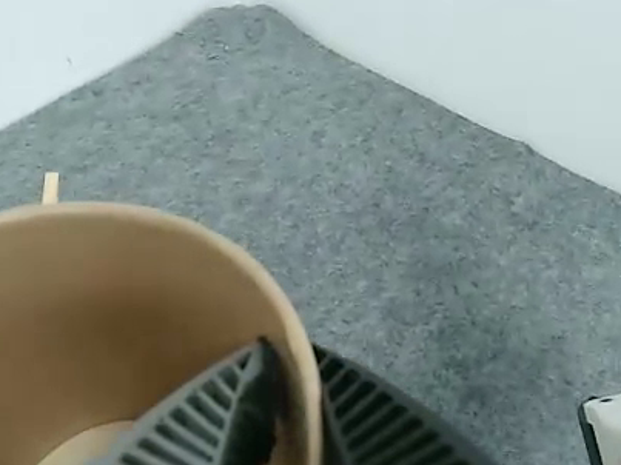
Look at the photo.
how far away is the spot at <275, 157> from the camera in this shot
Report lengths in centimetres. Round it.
Approximately 54 cm.
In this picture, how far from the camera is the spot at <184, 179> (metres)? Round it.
Looks like 0.53 m.
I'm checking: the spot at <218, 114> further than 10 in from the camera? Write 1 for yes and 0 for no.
1
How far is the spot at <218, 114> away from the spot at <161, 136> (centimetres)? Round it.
That's roughly 5 cm.
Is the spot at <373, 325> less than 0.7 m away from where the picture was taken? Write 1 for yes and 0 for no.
1
